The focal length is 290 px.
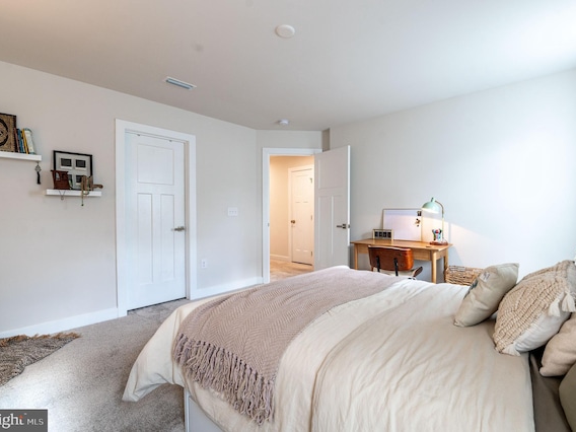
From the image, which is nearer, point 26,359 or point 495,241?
point 26,359

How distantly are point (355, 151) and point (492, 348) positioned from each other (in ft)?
11.6

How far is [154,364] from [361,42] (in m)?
2.49

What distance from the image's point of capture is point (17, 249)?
273 cm

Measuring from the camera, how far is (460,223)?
3.25 meters

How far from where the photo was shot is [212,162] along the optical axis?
4.08m

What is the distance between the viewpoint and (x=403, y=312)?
1.28 m

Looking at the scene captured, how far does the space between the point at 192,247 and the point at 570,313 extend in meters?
3.69

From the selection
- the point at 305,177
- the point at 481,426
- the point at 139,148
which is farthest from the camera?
the point at 305,177

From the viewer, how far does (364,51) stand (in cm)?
232

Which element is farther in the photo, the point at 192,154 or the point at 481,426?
the point at 192,154

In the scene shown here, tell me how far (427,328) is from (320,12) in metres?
1.95

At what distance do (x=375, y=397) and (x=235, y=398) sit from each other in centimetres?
60

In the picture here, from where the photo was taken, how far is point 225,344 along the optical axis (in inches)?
48.7

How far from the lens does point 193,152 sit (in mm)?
3872

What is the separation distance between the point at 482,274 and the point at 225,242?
354 cm

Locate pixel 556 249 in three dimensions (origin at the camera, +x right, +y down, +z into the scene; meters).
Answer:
(2.59, 0.33, 2.69)

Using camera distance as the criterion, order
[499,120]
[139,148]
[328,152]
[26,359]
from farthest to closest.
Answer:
[328,152], [139,148], [499,120], [26,359]

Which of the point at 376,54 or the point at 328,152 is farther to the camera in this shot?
the point at 328,152

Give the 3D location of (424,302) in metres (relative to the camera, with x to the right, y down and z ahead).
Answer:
(0.69, 0.44, 1.44)

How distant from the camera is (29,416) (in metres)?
1.49

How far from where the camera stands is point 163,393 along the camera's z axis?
1867 mm

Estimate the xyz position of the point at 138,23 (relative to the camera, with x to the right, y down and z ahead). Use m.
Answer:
(-1.02, -1.32, 2.06)
